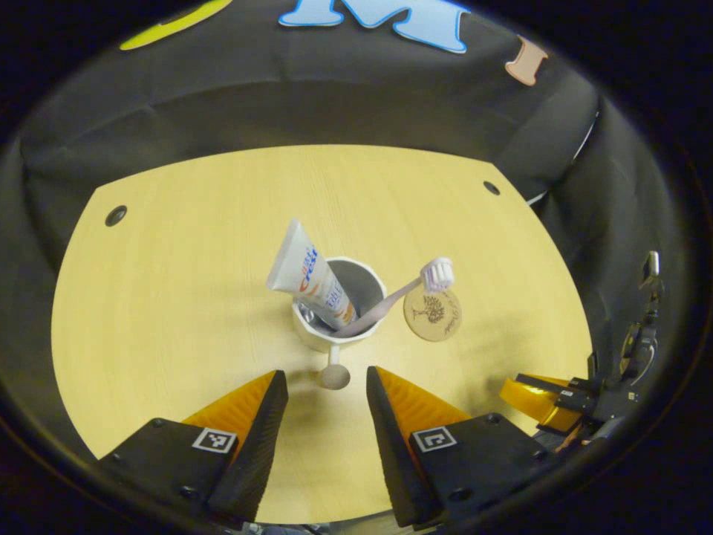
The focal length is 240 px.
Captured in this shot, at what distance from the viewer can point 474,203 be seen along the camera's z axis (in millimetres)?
516

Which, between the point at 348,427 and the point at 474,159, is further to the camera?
the point at 474,159

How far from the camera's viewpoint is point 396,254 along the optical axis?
0.379 metres

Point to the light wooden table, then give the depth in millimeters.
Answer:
(188, 297), 266 millimeters

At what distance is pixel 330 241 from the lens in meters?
0.365

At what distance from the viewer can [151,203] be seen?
1.077 ft

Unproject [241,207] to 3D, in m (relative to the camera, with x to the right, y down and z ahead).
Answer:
(-0.196, -0.119, 0.363)

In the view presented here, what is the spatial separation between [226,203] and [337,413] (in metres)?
0.410

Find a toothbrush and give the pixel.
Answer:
(398, 296)

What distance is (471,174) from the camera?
593 mm

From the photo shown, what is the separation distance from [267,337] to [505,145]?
89.6cm

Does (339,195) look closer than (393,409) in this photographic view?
No

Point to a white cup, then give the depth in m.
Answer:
(316, 335), 0.173 m

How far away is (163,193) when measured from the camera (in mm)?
345

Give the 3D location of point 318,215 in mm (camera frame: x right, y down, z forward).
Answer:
(-62, -100, 388)

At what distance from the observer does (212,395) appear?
21.0cm

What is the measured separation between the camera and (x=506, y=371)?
30.8 cm

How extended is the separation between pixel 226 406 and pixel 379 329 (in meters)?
0.242

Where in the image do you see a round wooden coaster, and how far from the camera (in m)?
(433, 314), 0.334 m

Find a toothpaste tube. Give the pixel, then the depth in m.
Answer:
[306, 273], 0.146 m

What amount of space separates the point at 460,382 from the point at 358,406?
0.156 meters
